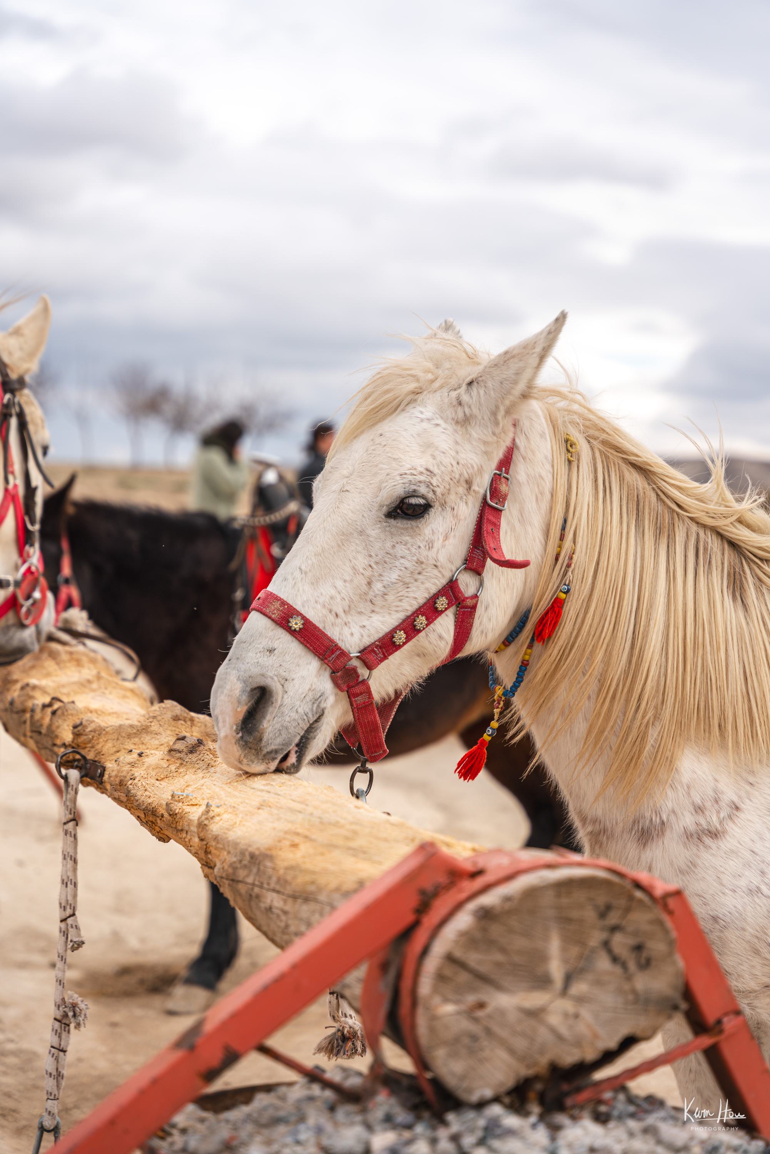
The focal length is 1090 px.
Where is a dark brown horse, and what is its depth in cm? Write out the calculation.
Location: (194, 636)
Edge pixels: (46, 521), (568, 844)
Apparent size = sqrt((568 - 46)^2 + (844 - 521)^2) = 614 px
Physical size: about 143.9 cm
Distance = focal length * physical size / apparent size = 1090 * 143.9 / 614 = 255.5 cm
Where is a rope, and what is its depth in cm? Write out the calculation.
Location: (72, 943)
Edge pixels: (54, 1140), (75, 749)
Apparent size = sqrt((75 - 54)^2 + (1140 - 749)^2) = 392 px
Physical size: about 50.9 cm
Distance = focal length * physical size / apparent size = 1090 * 50.9 / 392 = 141.5 cm
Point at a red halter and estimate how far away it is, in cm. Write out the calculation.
Location: (404, 629)
Edge pixels: (339, 689), (515, 424)
Apparent size = sqrt((515 - 339)^2 + (689 - 424)^2) = 318 px
Physical size: about 38.2 cm
Distance = focal length * physical size / apparent size = 1090 * 38.2 / 318 = 130.9 cm
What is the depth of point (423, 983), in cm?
89.3
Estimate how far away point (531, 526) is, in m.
1.35
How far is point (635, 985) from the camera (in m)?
0.94
